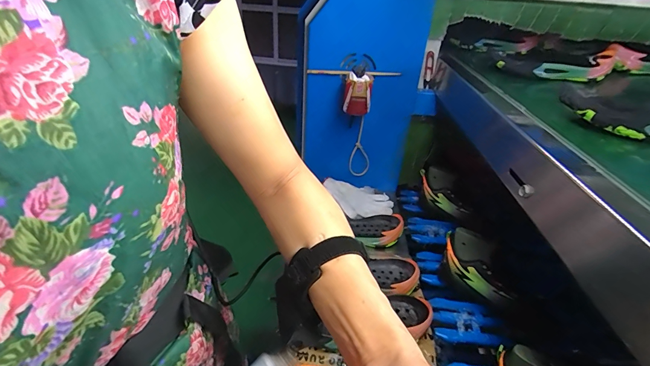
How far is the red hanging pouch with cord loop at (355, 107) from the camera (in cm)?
88.3
